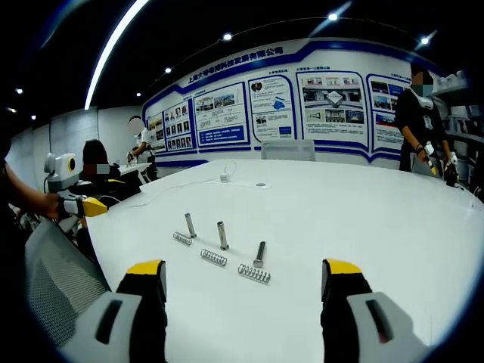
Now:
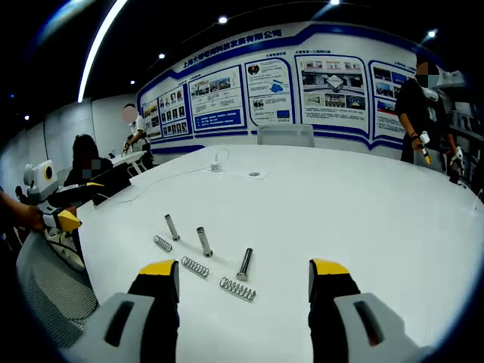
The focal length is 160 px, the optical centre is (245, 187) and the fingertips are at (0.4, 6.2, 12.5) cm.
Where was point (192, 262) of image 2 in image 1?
[211, 254]
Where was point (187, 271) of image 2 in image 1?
[205, 262]
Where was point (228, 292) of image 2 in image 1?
[245, 277]
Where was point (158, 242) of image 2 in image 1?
[178, 238]
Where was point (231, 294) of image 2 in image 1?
[249, 278]
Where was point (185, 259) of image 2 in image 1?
[204, 251]
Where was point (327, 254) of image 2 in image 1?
[337, 253]
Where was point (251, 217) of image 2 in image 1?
[261, 219]
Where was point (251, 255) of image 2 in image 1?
[264, 247]
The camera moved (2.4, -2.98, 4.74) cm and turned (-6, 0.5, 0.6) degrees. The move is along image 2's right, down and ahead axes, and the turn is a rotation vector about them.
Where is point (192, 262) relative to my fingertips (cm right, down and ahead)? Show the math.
In image 1: (211, 254)
Lens distortion: too large to triangulate
Depth ≈ 23.1 cm
Right of the camera ≈ -8.6 cm
Down from the camera ≈ 12.4 cm
Offset = (right, down, depth) - fingertips = (-8.6, 12.4, 23.1) - (0.4, 6.2, 12.5) = (-9.0, 6.2, 10.6) cm
Between the fingers? no
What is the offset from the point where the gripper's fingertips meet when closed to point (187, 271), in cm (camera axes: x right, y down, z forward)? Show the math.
In image 1: (205, 262)
Lens distortion: too large to triangulate
Depth ≈ 22.1 cm
Right of the camera ≈ -9.4 cm
Down from the camera ≈ 13.7 cm
Offset = (right, down, depth) - fingertips = (-9.4, 13.7, 22.1) - (0.4, 6.2, 12.5) = (-9.8, 7.5, 9.6) cm
Between the fingers? no
